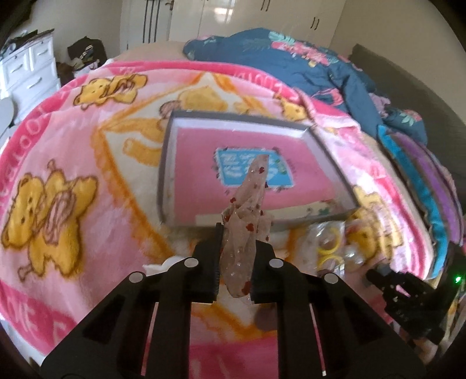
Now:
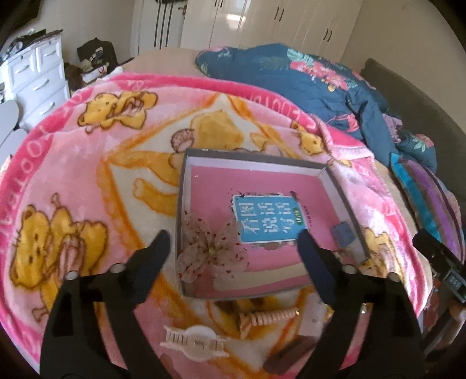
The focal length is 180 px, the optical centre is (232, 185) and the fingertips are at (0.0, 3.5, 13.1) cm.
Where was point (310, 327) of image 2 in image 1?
[302, 267]
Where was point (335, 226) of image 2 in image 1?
[320, 178]
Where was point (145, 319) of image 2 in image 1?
[126, 261]
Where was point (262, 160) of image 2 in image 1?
[244, 120]
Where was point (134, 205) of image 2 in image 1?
[124, 159]
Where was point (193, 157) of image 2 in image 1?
[179, 119]
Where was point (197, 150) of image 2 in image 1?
[182, 112]
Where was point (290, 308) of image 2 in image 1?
[279, 249]
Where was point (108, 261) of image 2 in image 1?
[95, 209]
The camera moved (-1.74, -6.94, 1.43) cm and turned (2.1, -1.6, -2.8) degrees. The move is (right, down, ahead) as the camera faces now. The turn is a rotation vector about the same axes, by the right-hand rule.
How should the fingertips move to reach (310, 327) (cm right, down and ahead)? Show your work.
Match in image 1: (302, 267)
Lens distortion: too large to triangulate
Depth ~ 17.2 cm
Right of the camera ~ 10.7 cm
Down from the camera ~ 19.5 cm
From the fingertips = (right, down, depth) - fingertips = (10.7, 19.5, 17.2) - (0.0, 3.5, 13.1) = (10.7, 16.0, 4.1) cm
Between the fingers? no
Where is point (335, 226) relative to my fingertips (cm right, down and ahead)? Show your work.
Match in image 1: (320, 178)
Lens distortion: too large to triangulate
Depth ~ 27.4 cm
Right of the camera ~ 18.0 cm
Down from the camera ~ 7.1 cm
From the fingertips = (right, down, depth) - fingertips = (18.0, 7.1, 27.4) - (0.0, 3.5, 13.1) = (18.0, 3.6, 14.3) cm
Between the fingers? no
